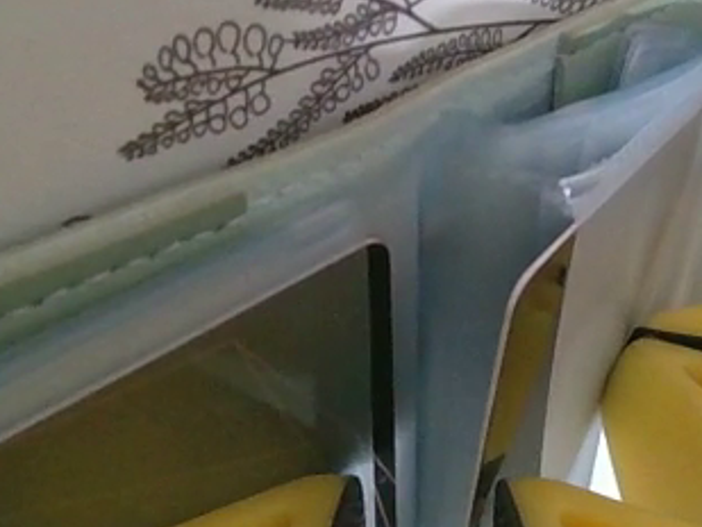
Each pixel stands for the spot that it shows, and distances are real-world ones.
Q: What is the distance between pixel (312,260) and pixel (657,339), measured point to point? Use a full sentence.
A: Measured in 3D, the distance from pixel (312,260) to pixel (657,339) is 3 inches.
Q: closest to cam between pixel (462,428) and pixel (312,260)? Use a full sentence.
A: Out of pixel (462,428) and pixel (312,260), closest to the camera is pixel (312,260).
Q: Can you tell how far the dark card @ (135,421) is from the camera? Use a full sentence.
A: From the viewpoint of this photo, the dark card @ (135,421) is 3 inches away.
Q: checking depth order, pixel (269,428) or pixel (82,344) nearer the camera? Use a full sentence.
A: Of pixel (269,428) and pixel (82,344), the shallower in depth is pixel (82,344).
Q: Is it more than 5 inches from the camera to pixel (398,30)? Write 1 for yes and 0 for no.
A: 0
